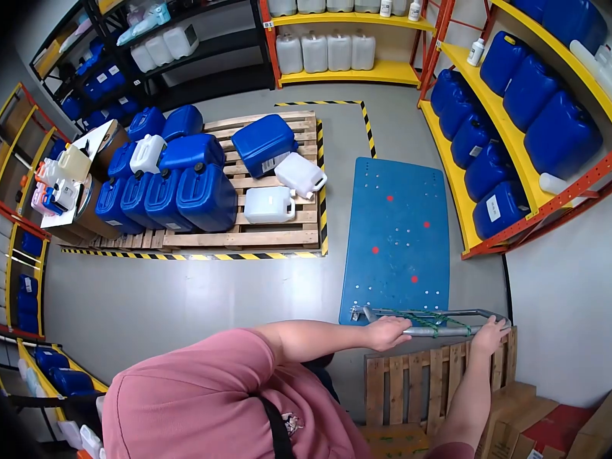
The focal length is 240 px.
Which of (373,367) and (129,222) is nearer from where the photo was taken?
(373,367)

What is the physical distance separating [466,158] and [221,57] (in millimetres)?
2421

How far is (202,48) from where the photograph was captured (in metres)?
1.757

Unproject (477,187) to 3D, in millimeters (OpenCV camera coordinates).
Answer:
(1173, -286, 1292)

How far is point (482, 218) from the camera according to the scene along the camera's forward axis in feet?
4.101

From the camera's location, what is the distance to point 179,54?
1.675 meters

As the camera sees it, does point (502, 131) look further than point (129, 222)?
No

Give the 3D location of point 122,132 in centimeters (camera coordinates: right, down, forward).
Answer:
(-171.8, -86.8, 153.7)

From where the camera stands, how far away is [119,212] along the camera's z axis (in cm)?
130.9

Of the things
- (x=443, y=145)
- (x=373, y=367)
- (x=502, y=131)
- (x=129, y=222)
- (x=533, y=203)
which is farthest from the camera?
(x=443, y=145)

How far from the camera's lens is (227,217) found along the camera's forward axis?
1367 mm

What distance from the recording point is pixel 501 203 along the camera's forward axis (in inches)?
40.20

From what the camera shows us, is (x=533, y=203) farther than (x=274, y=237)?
No

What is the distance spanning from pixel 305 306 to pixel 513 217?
1.374 m

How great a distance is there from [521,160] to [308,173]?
4.076 ft

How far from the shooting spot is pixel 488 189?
115.8 cm

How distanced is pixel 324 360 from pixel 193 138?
67.32 inches

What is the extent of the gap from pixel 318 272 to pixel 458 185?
122.7 centimetres

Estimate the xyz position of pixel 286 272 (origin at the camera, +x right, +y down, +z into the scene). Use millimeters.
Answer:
(-126, 283, 1524)

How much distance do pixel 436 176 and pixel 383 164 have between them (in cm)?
40.4

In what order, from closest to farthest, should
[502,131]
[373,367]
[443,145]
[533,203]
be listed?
[533,203] < [502,131] < [373,367] < [443,145]

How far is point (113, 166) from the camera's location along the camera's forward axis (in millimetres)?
1400

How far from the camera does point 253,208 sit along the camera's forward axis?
1365mm
